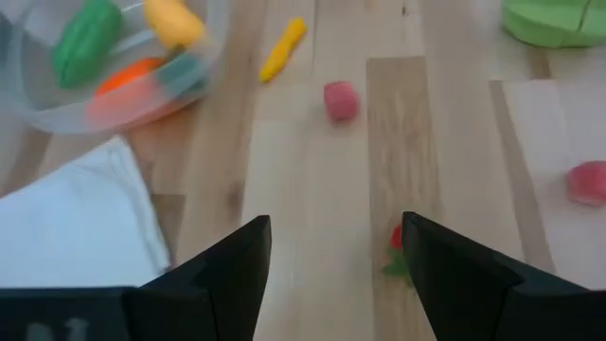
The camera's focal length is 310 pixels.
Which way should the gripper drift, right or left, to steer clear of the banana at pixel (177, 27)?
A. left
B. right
B
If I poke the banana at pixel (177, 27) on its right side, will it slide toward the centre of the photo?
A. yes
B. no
B
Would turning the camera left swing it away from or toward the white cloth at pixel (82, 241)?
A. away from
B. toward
B
